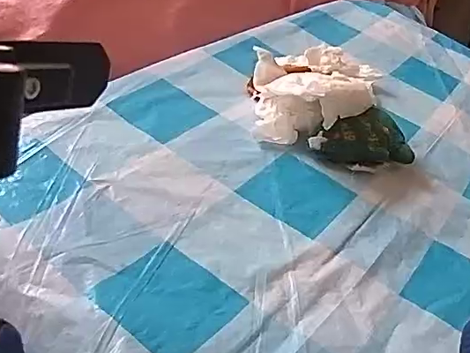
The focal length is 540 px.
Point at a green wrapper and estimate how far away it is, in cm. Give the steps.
Position in the image: (365, 142)
Endpoints: (349, 117), (368, 168)
Span in the image = √((368 − 349)² + (168 − 117)²) = 54 px
Actual span ≈ 3.5 cm
Distance from the camera = focal length × actual span ÷ span in the image = 540 × 3.5 ÷ 54 = 35.0 cm
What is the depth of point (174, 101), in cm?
36.7
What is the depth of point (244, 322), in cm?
23.7
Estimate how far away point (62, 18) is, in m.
0.38
